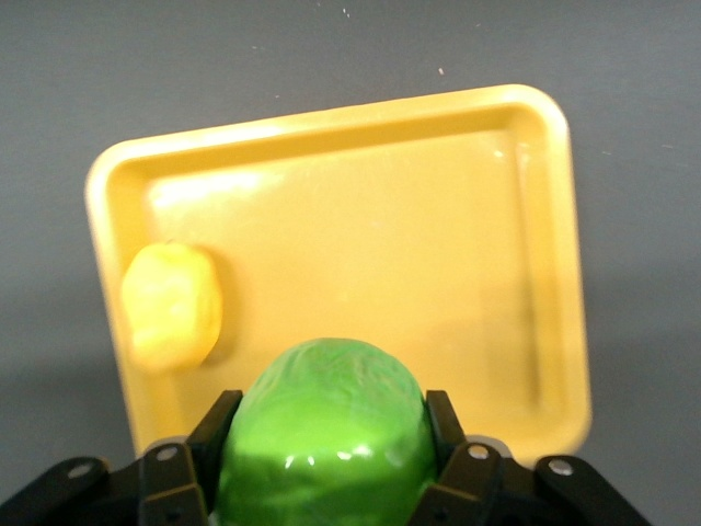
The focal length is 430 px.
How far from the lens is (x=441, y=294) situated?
0.32 metres

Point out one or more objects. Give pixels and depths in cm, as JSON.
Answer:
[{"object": "green apple", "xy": [325, 438], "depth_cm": 12.1}]

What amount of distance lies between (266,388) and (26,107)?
0.32m

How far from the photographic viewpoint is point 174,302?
0.28 m

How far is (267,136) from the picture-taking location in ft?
0.94

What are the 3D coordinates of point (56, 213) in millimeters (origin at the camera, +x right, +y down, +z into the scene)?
(-228, -40, 322)

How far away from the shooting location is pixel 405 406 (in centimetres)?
14.0

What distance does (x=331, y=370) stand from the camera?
0.15 meters

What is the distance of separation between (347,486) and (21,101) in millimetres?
365

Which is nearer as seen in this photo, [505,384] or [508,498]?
[508,498]

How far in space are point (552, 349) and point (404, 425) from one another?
0.706ft

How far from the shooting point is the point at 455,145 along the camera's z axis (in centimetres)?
30.7

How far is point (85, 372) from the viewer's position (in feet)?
1.10

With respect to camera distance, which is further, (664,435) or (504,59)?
(664,435)

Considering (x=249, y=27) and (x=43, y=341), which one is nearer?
(x=249, y=27)

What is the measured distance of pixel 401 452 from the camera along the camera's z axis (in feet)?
0.41

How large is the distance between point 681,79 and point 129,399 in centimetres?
45.9

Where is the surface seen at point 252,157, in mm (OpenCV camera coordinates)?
(-73, -78, 306)
